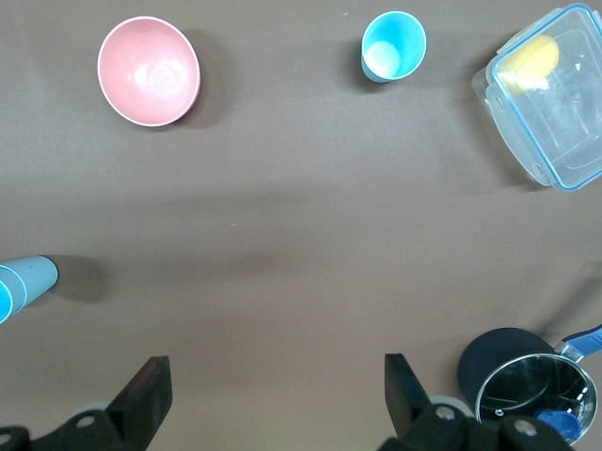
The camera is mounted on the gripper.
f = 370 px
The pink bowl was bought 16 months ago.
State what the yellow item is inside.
The yellow item is inside the clear plastic container with the blue-edged lid.
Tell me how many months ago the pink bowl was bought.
The pink bowl was bought 16 months ago.
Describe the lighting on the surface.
Soft overhead light with blurred shadows
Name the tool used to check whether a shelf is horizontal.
A spirit level is used to check whether a shelf is horizontal.
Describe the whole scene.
Several pieces of kitchenware are spread out on a plain grey-brown surface, including a pink bowl, two blue cups, a clear container with a yellow item inside and a dark pot with a blue handle. One of the cups lies on its side at the left edge. Black gripper fingers reach in from the bottom of the view.
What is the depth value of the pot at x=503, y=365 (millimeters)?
506 mm.
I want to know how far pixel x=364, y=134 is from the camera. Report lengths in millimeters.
530 mm.
